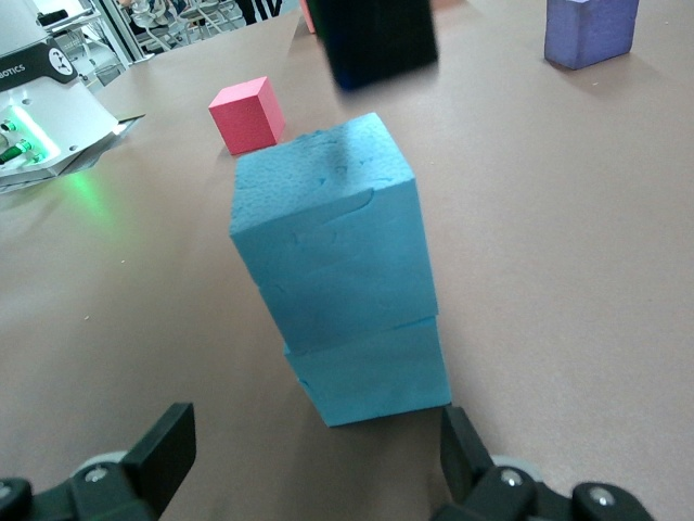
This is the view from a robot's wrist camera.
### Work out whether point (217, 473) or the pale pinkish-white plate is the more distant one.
I can't answer that: there isn't a pale pinkish-white plate in the photo.

### Relative to the camera, is point (52, 300) nearer than point (328, 429)? Answer yes or no.
no

### So how far away from us is the top block in this picture in millimetres?
The distance from the camera to the top block is 134 millimeters.

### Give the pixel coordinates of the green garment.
I don't see a green garment.

